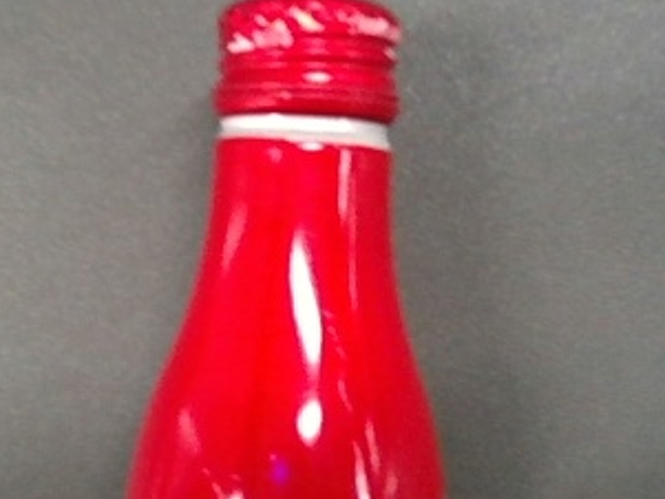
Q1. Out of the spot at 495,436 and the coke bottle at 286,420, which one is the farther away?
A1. The spot at 495,436.

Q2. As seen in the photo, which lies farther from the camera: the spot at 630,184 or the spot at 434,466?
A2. The spot at 630,184.

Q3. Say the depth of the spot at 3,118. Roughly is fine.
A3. ~16 cm.

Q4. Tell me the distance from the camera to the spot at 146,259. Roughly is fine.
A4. ~16 cm.

